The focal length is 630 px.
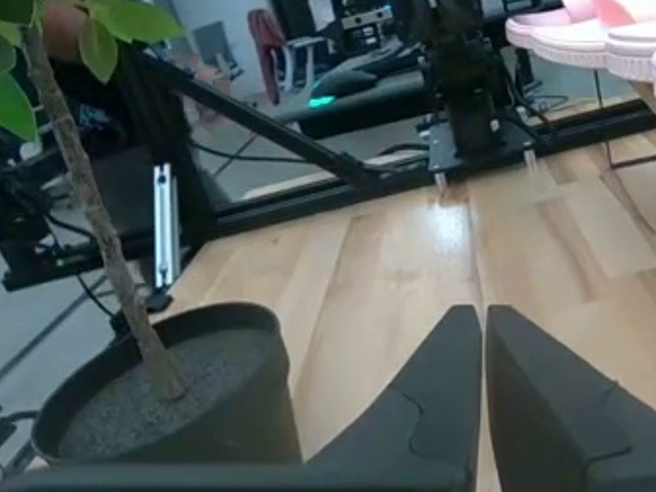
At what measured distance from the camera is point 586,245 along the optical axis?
0.494 metres

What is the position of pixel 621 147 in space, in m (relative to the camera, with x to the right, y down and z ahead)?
(0.324, -0.109, 0.656)

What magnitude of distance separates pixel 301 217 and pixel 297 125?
0.393m

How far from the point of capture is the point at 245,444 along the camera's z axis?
0.297 meters

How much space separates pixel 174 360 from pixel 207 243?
18.91 inches

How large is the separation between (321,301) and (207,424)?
292mm

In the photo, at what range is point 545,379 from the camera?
0.074 m

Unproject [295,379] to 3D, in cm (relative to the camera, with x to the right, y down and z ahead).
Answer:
(-2.1, 9.6, 46.8)

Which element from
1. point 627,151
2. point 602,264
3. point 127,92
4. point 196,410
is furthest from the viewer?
point 127,92

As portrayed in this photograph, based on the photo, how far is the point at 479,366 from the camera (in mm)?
79

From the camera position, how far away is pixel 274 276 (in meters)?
0.657

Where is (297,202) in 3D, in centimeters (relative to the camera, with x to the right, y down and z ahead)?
(-3.5, -5.6, 81.2)

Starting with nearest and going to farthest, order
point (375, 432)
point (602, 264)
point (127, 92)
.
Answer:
1. point (375, 432)
2. point (602, 264)
3. point (127, 92)

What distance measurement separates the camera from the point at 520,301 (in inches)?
17.93

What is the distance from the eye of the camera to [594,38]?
1.271ft

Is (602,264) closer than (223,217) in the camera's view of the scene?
Yes

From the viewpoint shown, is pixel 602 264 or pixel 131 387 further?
pixel 602 264

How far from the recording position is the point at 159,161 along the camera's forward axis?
31.49 inches

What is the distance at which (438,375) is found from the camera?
0.076 meters

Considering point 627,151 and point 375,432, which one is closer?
point 375,432

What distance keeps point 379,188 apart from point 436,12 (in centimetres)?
28.3

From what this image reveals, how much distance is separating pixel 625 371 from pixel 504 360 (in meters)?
0.307

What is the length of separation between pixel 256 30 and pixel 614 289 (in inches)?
229.70
